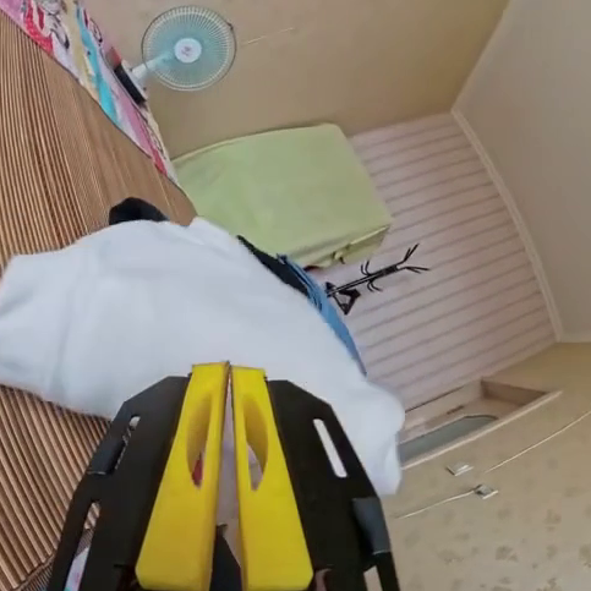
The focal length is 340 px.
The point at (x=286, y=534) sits 6.1 centimeters from the camera.
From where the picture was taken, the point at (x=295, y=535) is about 6.1 centimeters away.
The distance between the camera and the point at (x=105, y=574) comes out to 4.3 centimeters.
